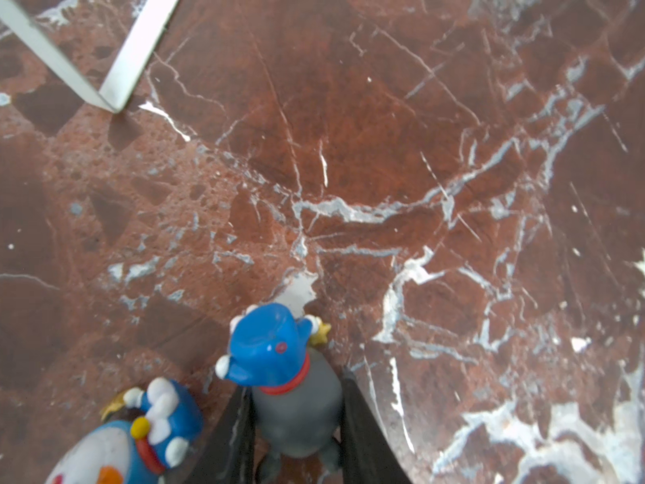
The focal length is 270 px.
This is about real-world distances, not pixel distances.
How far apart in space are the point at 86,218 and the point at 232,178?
6.1cm

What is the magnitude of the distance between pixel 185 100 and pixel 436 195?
119 millimetres

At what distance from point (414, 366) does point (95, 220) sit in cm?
13.9

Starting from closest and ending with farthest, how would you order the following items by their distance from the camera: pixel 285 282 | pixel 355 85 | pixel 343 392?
pixel 343 392
pixel 285 282
pixel 355 85

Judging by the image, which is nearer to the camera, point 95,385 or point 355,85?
point 95,385

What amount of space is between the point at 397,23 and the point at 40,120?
0.170 meters

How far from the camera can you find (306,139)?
121 mm

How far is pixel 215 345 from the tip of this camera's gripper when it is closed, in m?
0.035

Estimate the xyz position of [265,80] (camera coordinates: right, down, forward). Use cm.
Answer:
(-2.7, -7.0, 12.3)

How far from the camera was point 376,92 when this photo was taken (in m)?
0.130

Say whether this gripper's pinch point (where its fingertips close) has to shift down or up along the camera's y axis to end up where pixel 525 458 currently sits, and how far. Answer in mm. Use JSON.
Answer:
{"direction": "down", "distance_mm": 26}

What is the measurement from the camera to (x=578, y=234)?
0.131 m

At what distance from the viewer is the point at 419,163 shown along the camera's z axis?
0.127 meters

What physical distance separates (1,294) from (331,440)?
133mm

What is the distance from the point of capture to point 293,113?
12.3 centimetres

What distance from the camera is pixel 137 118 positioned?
0.112 meters

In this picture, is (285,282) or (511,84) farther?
(511,84)

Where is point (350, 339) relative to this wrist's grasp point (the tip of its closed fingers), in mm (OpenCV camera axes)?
(20, -15, 15)

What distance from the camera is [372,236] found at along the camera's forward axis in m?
0.118

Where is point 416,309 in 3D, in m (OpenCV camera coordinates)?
(0.038, 0.026, 0.115)

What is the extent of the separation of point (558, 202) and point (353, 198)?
94 mm

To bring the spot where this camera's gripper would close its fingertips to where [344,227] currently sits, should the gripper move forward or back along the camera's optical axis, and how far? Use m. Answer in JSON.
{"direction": "forward", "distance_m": 0.023}

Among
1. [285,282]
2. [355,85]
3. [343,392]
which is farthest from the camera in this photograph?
[355,85]

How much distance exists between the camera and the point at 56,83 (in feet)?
0.360

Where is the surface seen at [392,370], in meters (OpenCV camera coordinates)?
(0.027, 0.047, 0.109)

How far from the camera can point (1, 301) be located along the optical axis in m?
0.093
